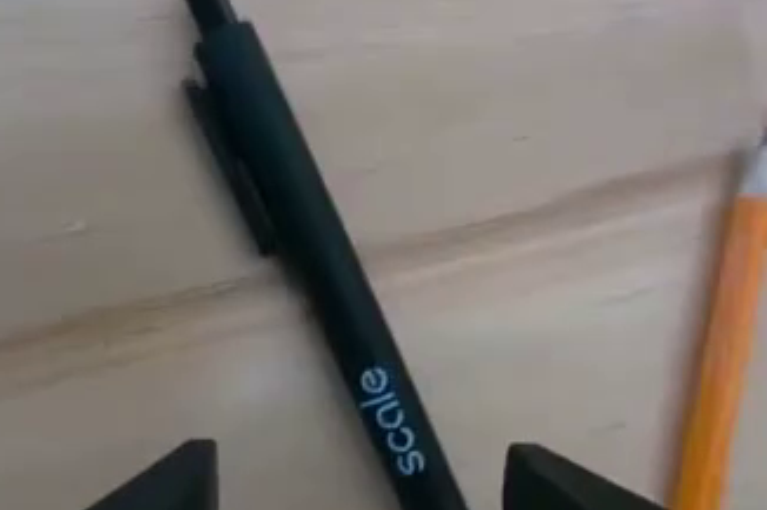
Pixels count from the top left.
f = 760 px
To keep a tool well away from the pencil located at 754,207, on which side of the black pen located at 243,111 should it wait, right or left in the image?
Left.

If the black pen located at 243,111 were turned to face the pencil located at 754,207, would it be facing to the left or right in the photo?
Right.

